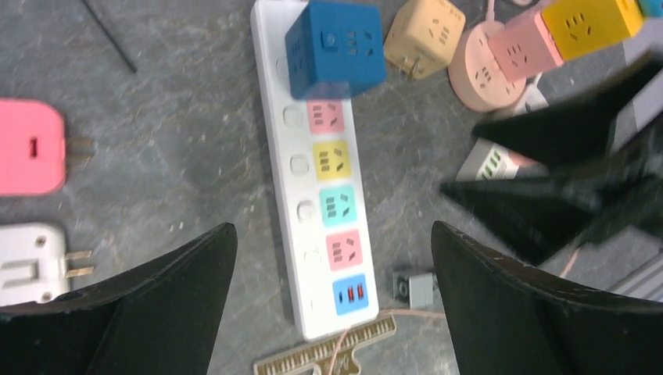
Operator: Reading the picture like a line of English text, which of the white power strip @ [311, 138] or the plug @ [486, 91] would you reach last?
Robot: the plug
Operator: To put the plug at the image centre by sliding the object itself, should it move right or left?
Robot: left
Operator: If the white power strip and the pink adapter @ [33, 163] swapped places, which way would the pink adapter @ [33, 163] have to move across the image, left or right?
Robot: right
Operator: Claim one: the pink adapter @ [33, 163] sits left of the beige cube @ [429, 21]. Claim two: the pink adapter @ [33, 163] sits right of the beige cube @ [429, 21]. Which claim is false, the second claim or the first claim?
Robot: the second claim
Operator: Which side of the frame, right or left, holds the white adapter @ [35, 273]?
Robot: left
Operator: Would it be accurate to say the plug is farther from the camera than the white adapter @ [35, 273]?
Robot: yes
